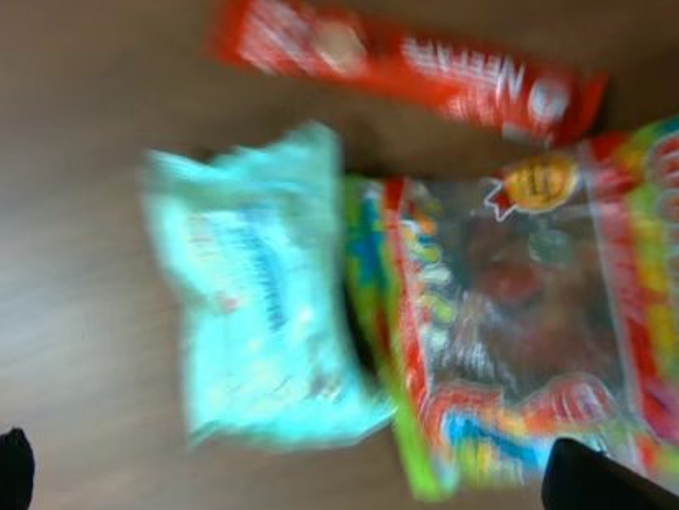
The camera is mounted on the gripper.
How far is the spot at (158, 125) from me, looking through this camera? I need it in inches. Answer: 9.7 in
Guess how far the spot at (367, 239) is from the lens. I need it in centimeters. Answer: 22.8 cm
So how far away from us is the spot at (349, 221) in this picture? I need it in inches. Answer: 8.9 in
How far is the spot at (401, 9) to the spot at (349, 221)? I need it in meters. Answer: 0.096 m
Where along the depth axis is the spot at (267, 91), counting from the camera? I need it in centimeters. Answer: 24.2 cm
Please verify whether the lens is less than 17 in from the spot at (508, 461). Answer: Yes
